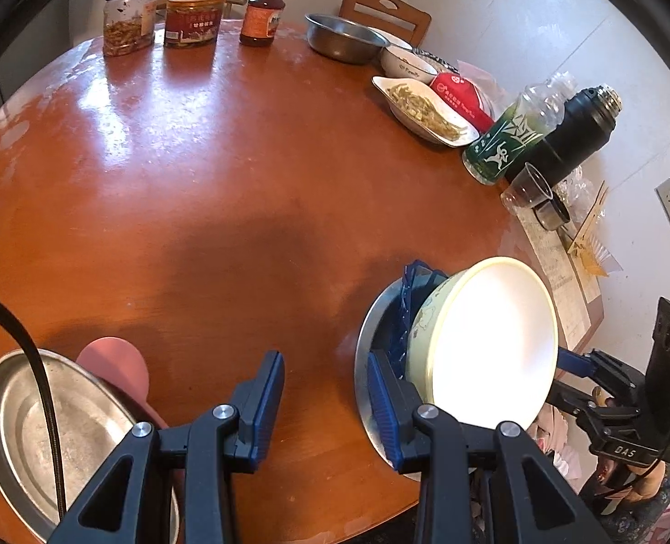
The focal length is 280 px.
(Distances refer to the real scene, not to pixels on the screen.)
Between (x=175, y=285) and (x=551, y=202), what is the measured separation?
1.840 ft

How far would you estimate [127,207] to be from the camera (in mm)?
173

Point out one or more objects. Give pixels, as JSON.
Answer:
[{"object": "metal plate", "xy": [362, 359]}]

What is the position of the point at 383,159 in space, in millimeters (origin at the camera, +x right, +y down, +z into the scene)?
(56, -129, 302)

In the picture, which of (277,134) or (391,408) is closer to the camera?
(391,408)

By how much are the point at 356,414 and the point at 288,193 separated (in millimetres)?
184

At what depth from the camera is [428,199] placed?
0.986ft

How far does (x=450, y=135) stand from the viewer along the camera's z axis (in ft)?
1.248

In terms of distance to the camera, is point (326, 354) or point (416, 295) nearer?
point (416, 295)

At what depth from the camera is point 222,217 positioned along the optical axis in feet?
0.659

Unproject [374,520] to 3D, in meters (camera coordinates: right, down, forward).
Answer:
(0.030, 0.179, 0.142)

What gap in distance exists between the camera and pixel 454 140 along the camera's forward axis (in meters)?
0.372

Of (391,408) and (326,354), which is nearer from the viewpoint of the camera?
(391,408)

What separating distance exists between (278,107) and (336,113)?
0.247 feet

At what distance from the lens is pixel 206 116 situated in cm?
24.0

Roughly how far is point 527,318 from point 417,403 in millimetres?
117

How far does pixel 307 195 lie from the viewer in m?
0.238

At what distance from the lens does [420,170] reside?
1.053 feet
